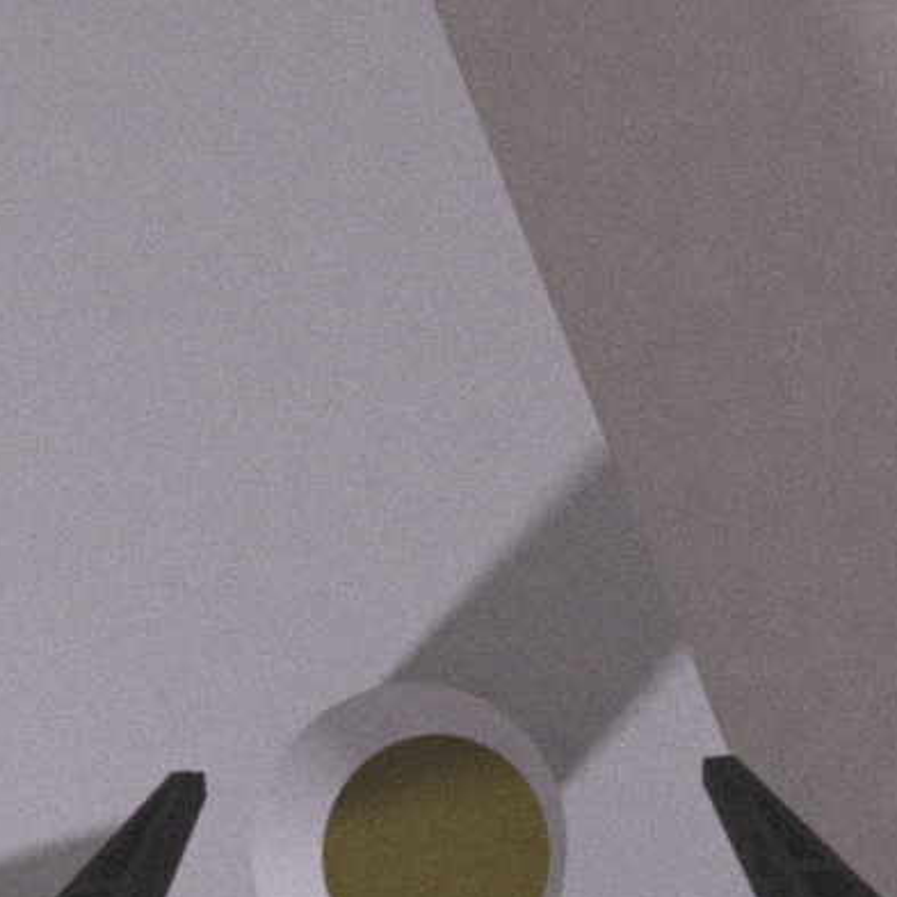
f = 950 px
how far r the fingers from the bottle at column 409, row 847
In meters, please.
Approx. 0.013 m.

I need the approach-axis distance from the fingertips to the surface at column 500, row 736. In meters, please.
Approx. 0.026 m.

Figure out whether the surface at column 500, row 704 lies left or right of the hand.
Right.

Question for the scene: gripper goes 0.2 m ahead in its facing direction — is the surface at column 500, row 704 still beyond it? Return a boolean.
False

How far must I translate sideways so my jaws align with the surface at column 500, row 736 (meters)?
0.008 m to the right.

